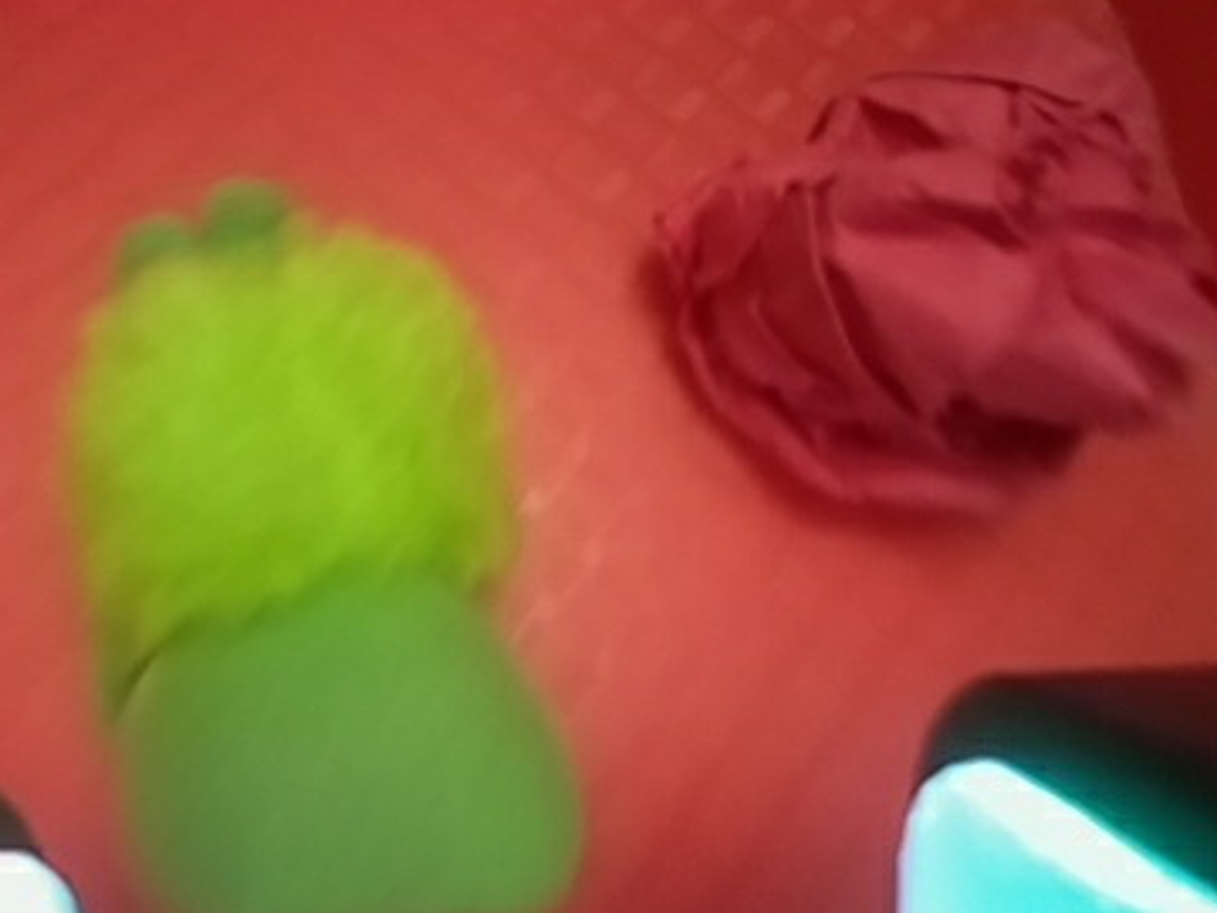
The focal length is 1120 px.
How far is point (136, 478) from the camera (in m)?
0.09
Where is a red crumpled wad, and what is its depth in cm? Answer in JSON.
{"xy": [944, 285], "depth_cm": 10.1}
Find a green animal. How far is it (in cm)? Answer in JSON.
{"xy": [302, 569], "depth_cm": 8.9}
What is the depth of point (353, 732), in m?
0.09
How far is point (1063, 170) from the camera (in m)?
0.10
